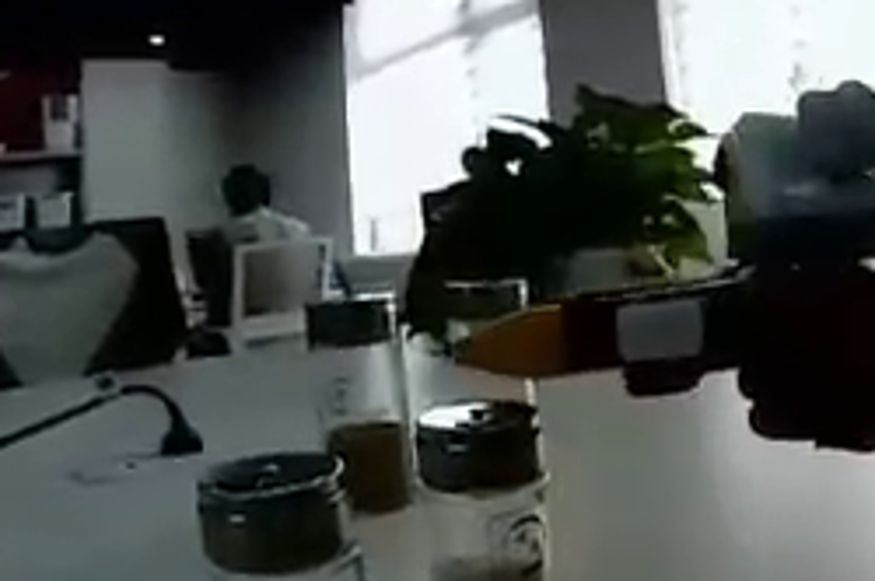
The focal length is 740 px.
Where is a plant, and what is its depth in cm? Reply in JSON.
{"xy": [547, 194], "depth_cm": 104.2}
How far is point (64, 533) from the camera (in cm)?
35.9
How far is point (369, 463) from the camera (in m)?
0.400
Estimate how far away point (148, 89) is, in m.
4.744
